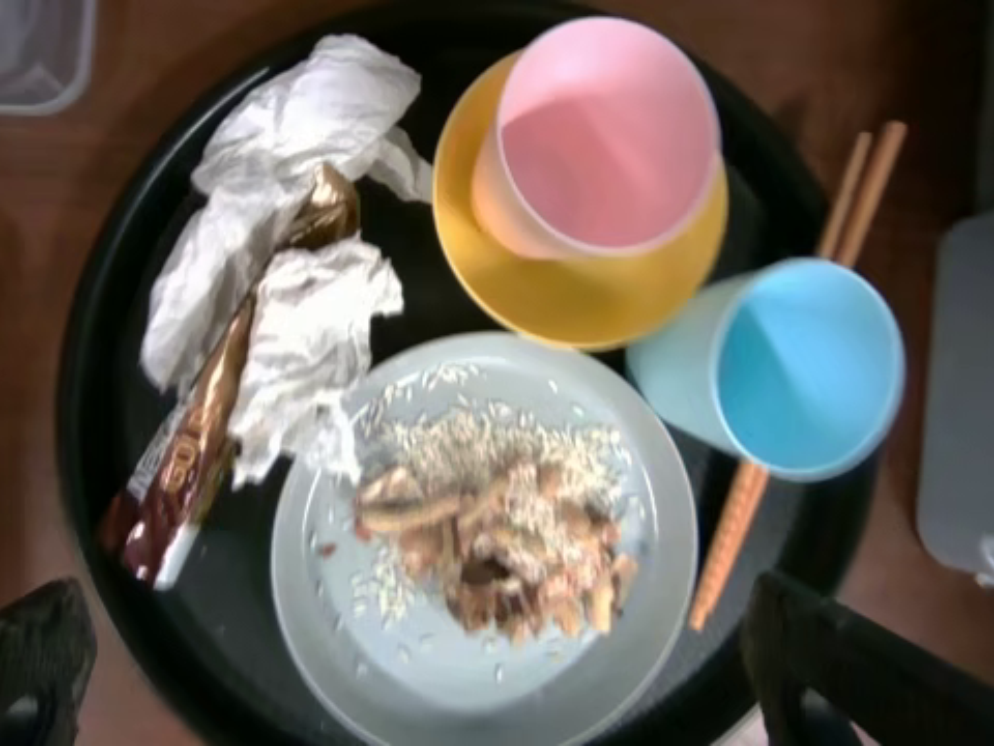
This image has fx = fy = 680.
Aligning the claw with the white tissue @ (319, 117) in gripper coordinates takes 4.1 cm to the left and 4.7 cm up.
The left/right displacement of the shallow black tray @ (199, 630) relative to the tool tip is 9.7 cm to the left.
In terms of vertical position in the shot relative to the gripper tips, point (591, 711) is further down.
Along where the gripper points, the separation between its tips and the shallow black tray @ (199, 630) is 14.0 cm.
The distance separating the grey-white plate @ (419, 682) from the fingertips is 23.3 cm.
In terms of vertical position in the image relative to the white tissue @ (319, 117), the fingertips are further down.
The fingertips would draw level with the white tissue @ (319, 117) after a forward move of 21.2 cm.
